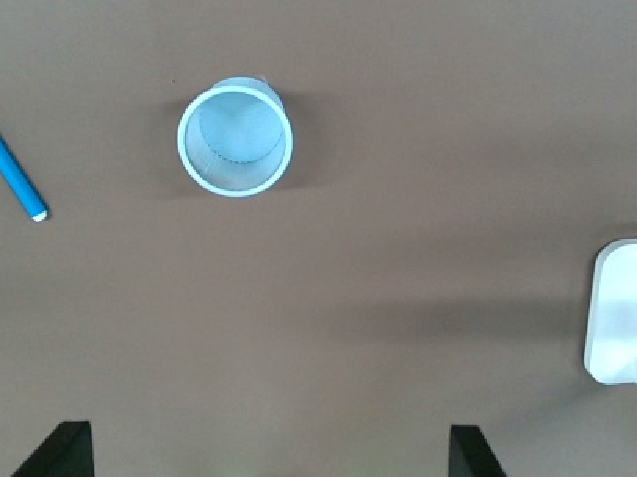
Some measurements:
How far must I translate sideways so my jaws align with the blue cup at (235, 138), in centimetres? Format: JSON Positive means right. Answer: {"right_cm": -6}
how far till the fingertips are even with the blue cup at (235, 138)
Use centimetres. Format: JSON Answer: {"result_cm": 42}
